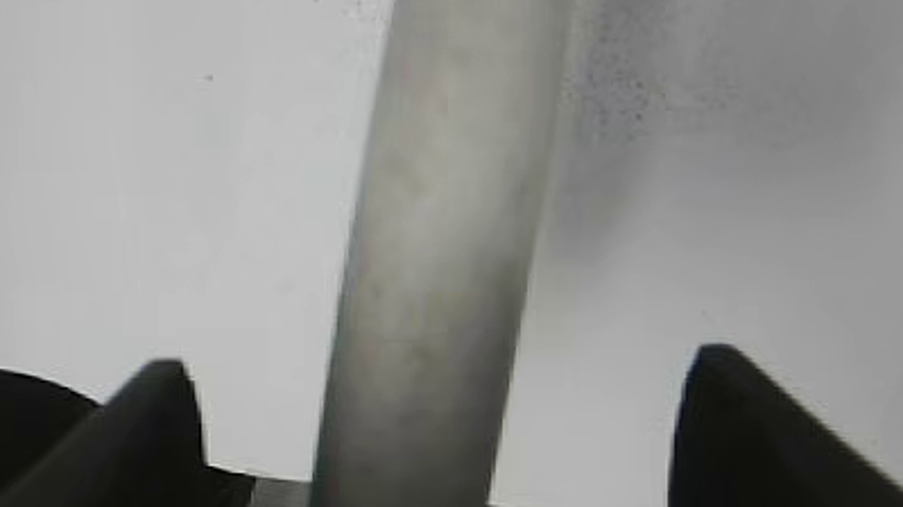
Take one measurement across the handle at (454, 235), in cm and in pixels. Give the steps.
Real span ≈ 1.7 cm
Endpoints: (354, 219), (533, 248)
Span in the image = √((533 - 354)² + (248 - 219)²) = 181 px
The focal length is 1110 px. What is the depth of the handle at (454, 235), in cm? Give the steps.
Depth = focal length × real span / span in the image = 1110 × 1.7 / 181 = 10.4 cm
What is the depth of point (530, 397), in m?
0.289
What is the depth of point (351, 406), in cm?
10.8
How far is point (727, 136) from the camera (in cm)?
25.2
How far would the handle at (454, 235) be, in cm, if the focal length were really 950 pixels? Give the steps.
Depth = focal length × real span / span in the image = 950 × 1.7 / 181 = 8.9 cm
